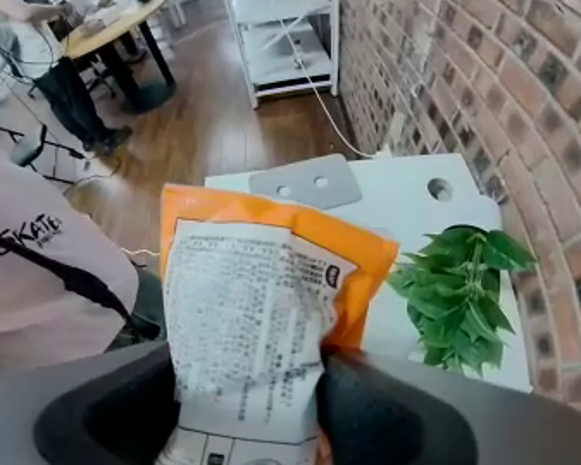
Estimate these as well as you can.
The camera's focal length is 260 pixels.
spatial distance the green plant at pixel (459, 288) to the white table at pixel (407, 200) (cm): 22
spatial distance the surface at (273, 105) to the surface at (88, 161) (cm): 161
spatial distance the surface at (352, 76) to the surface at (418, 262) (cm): 131
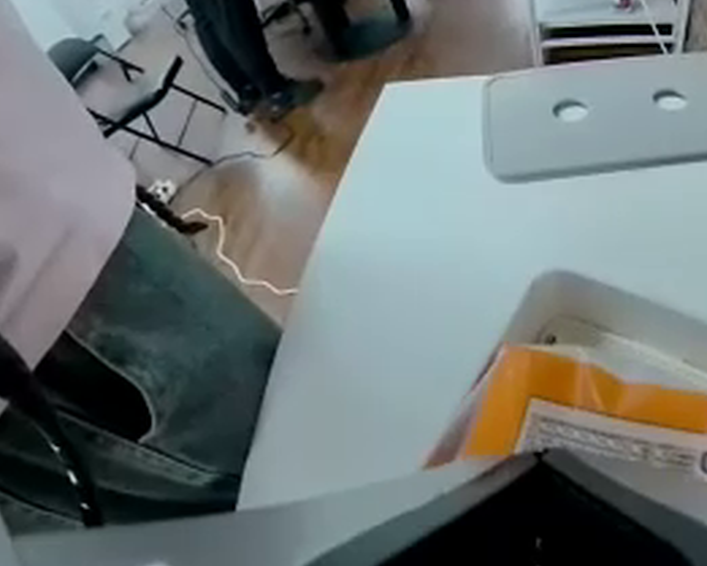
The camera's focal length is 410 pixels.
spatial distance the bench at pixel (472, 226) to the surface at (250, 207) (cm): 160
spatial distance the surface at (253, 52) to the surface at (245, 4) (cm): 22
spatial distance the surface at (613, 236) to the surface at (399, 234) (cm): 14
